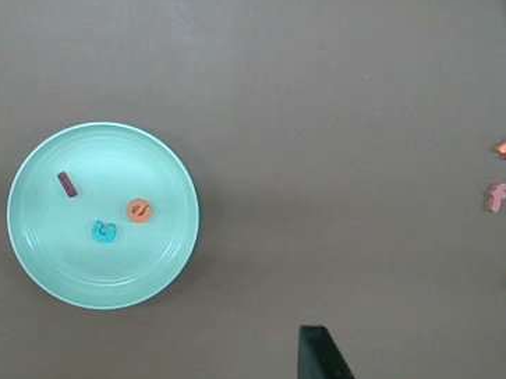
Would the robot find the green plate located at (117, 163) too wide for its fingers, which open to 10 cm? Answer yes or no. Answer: yes
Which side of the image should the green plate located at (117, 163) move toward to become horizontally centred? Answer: right
